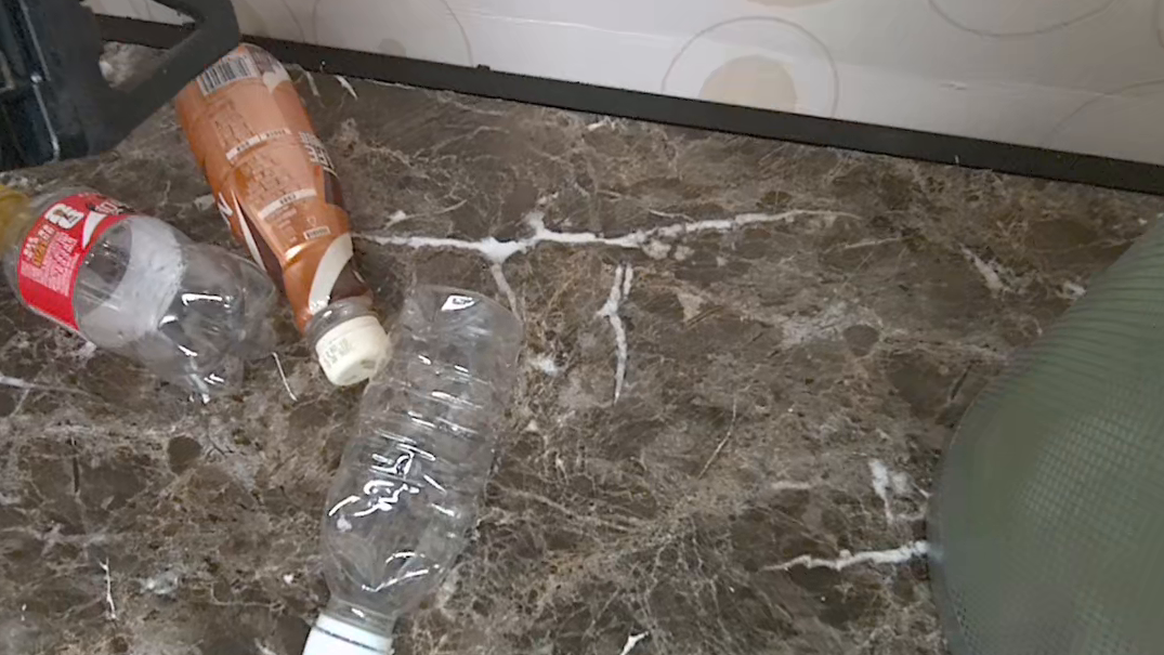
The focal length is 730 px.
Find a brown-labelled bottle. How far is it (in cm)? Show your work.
Position in the image: (271, 191)
Opposite edges: (241, 243), (342, 194)
Span in the image = √((342 - 241)² + (243 - 194)²) = 112 px
Physical span ≈ 5.1 cm
Depth = focal length · physical span / span in the image = 730 · 5.1 / 112 = 33.2 cm
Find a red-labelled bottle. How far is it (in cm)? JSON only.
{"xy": [119, 283], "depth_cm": 31.6}
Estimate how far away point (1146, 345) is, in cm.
20.3
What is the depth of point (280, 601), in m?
0.32
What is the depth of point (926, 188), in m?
0.39
